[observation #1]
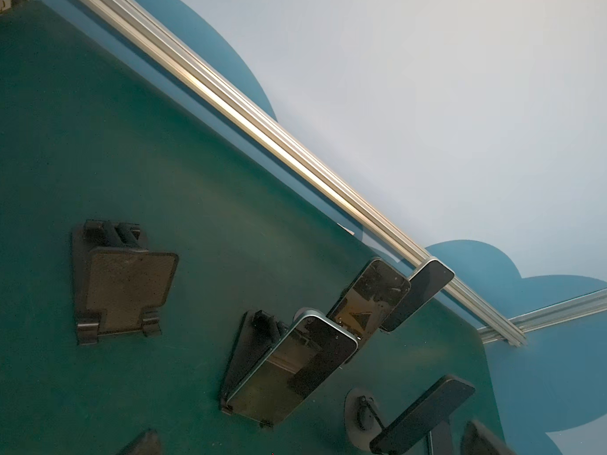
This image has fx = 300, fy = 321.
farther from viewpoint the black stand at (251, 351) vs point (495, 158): point (495, 158)
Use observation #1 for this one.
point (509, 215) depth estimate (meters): 0.58
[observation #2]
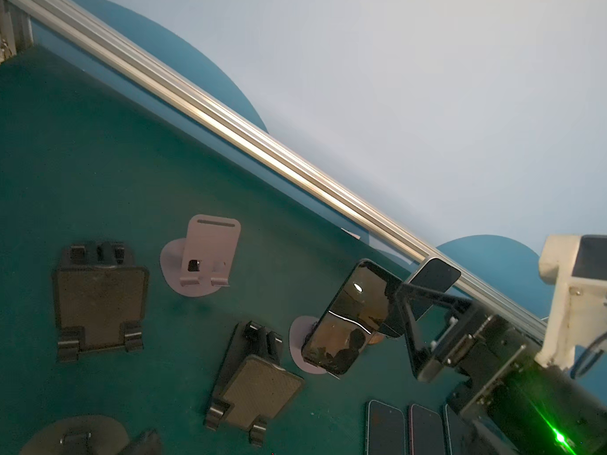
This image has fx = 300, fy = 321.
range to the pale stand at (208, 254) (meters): 0.35
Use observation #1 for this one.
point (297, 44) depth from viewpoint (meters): 0.44
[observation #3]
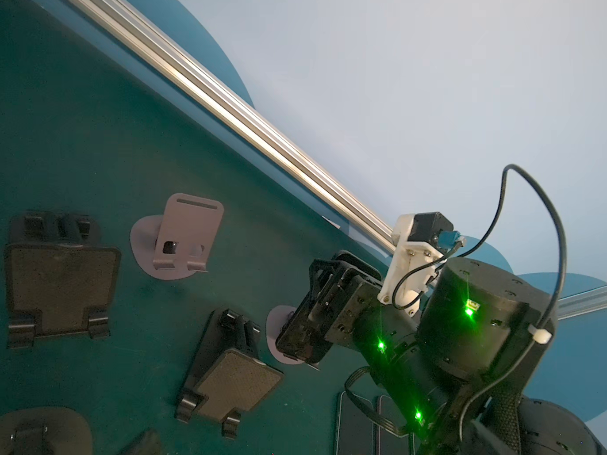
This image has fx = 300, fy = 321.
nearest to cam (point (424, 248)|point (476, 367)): point (476, 367)
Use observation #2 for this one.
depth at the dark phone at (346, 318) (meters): 0.34
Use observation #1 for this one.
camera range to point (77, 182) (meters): 0.35
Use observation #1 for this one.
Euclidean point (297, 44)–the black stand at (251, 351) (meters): 0.39
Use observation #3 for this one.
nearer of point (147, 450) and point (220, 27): point (147, 450)
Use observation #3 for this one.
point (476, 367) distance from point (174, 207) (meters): 0.29
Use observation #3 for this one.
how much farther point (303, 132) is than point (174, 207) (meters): 0.20
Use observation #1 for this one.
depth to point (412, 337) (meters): 0.61
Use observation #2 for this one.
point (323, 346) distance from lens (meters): 0.36
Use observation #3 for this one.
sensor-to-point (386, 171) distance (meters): 0.53
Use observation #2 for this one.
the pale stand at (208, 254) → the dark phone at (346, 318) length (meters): 0.18
